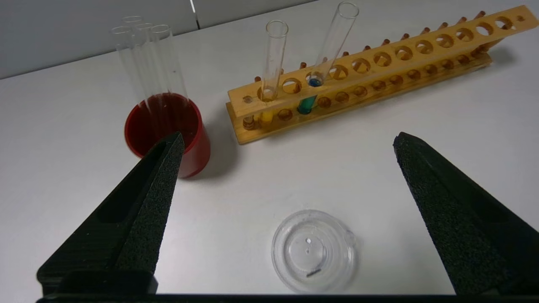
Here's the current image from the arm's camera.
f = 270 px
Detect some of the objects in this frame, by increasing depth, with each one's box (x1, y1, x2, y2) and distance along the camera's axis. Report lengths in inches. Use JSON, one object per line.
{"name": "glass test tube", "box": [298, 2, 359, 114], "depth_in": 8.7}
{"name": "glass test tube", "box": [133, 23, 161, 113], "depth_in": 9.7}
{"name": "red cup", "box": [124, 93, 211, 178], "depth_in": 12.3}
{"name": "wooden test tube rack", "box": [226, 5, 539, 144], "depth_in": 12.7}
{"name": "clear petri dish", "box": [272, 210, 358, 293], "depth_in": 12.9}
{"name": "glass test tube", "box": [121, 16, 144, 28], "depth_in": 15.4}

